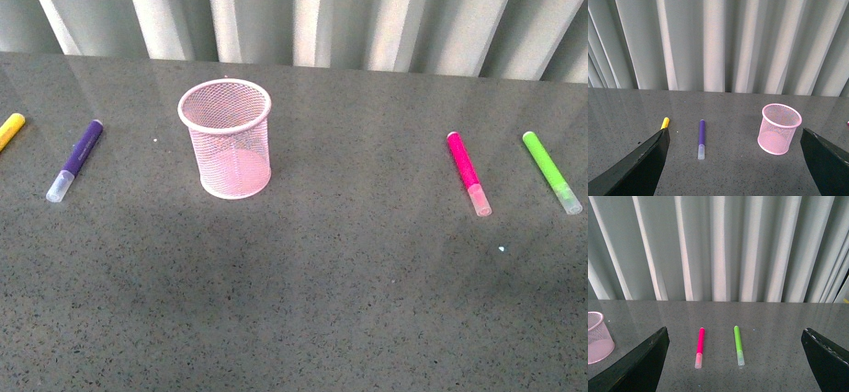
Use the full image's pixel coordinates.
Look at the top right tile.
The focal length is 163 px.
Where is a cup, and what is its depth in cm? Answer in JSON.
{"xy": [780, 128], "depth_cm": 35.1}
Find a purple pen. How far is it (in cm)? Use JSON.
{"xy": [701, 139], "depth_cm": 42.5}
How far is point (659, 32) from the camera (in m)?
0.581
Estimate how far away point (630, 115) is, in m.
0.513
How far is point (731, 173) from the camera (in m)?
0.352
